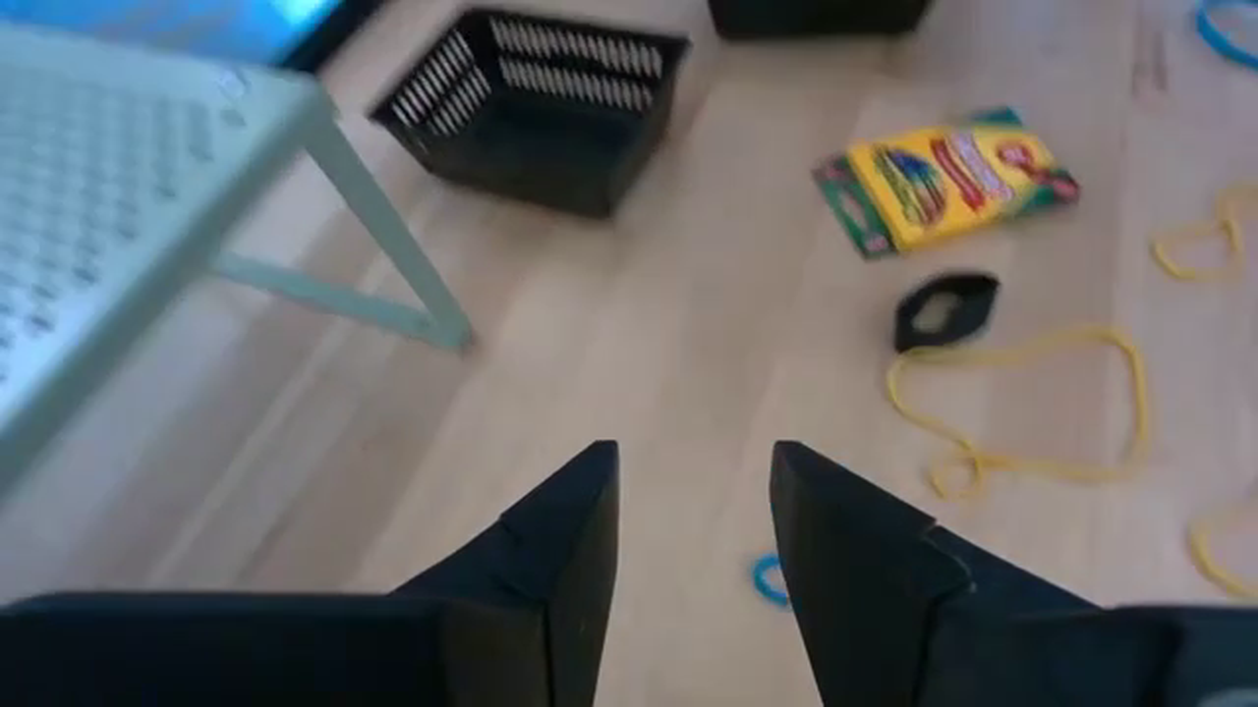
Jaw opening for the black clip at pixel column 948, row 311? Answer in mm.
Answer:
45
